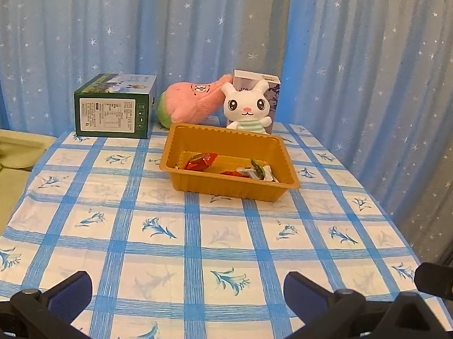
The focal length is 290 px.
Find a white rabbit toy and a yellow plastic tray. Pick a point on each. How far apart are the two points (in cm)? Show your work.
White rabbit toy: pixel (247, 109), depth ≈ 72.3 cm
Yellow plastic tray: pixel (234, 146), depth ≈ 70.5 cm
Offset across the image ≈ 11.2 cm
Depth offset = 72.3 - 70.5 = 1.8 cm
Total distance = sqrt(offset across the image^2 + depth offset^2) = sqrt(11.2^2 + 1.8^2) = 11.3 cm
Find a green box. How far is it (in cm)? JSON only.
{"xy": [113, 104], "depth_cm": 71.7}
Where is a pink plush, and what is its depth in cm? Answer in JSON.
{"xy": [186, 102], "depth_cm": 78.4}
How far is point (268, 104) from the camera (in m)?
0.743
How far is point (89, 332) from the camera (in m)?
0.329
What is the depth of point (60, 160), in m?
0.649
